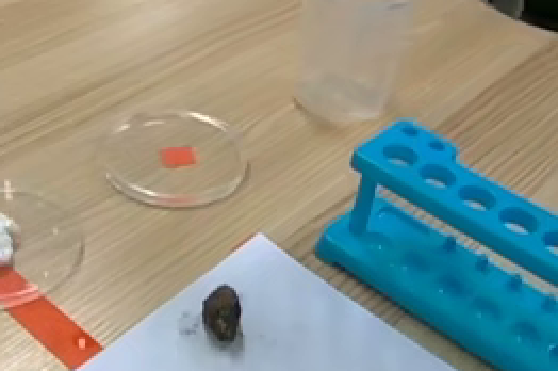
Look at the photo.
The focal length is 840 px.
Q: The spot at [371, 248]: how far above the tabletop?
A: 1.8 cm
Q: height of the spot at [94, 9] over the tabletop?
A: 0.0 cm
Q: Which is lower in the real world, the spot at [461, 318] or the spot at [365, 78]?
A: the spot at [461, 318]
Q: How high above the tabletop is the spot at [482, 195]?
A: 7.1 cm
